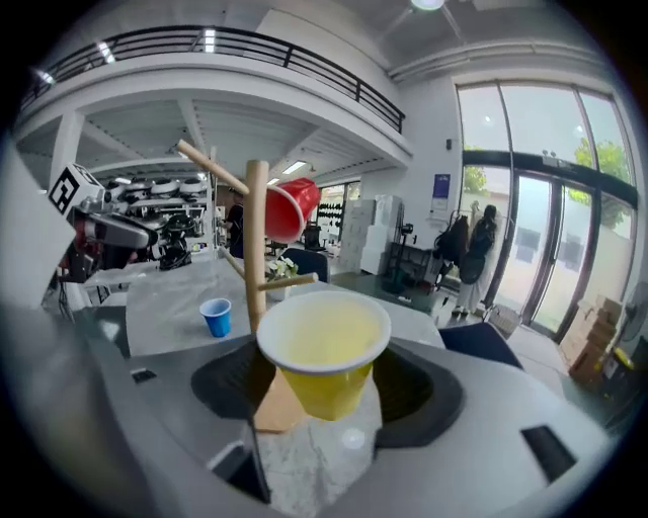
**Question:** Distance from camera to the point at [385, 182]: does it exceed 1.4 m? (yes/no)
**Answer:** Yes

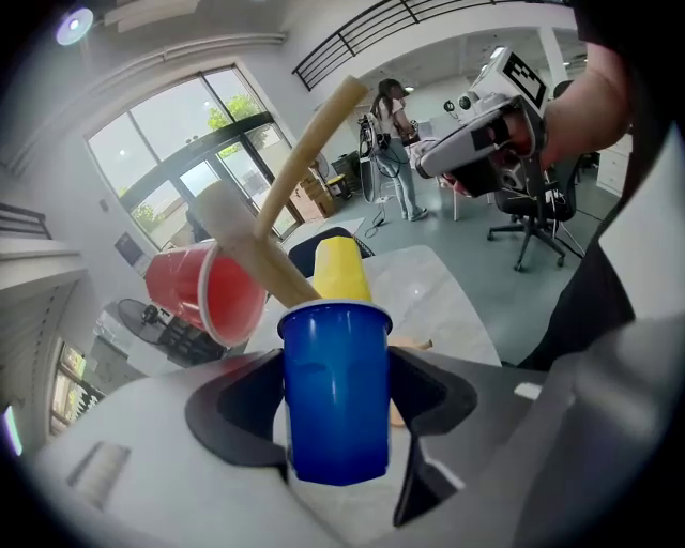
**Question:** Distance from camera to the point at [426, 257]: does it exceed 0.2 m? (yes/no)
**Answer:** Yes

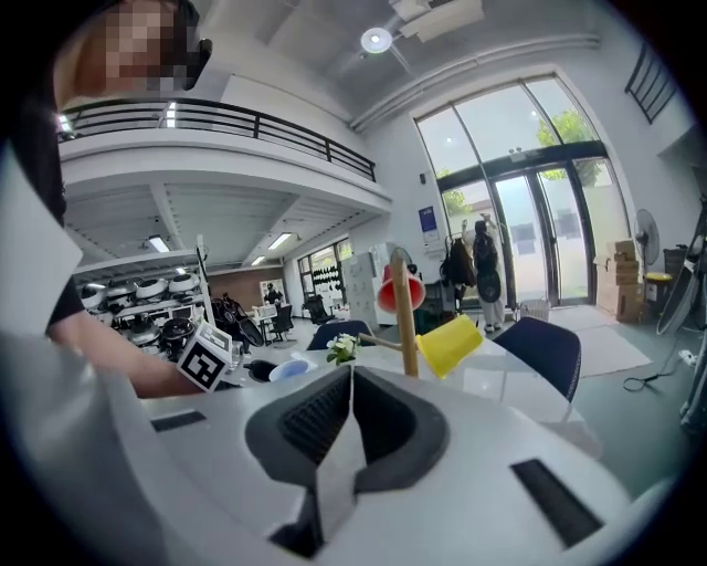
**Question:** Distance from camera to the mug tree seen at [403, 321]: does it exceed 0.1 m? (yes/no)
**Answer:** Yes

